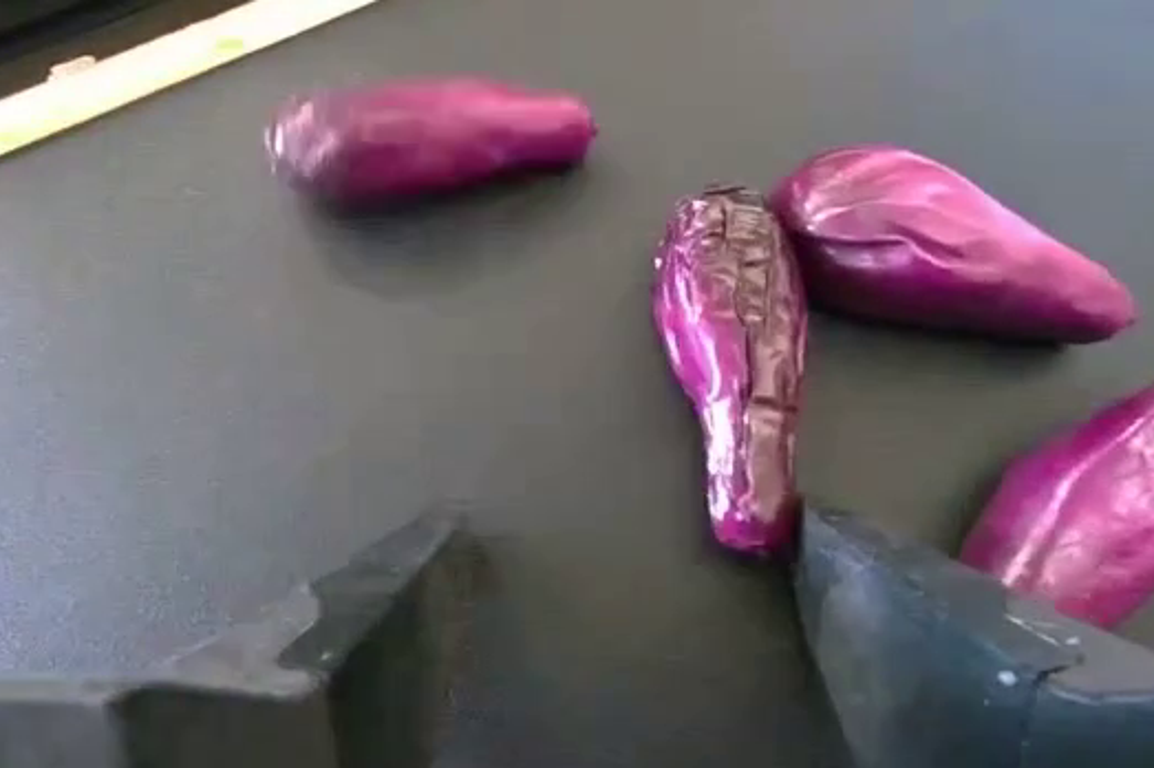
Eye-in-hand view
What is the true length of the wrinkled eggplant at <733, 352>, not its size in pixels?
Approximately 58 mm.
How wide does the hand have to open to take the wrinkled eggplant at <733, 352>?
Just about 19 mm.
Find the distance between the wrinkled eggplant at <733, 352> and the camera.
The camera is 107 mm from the wrinkled eggplant at <733, 352>.
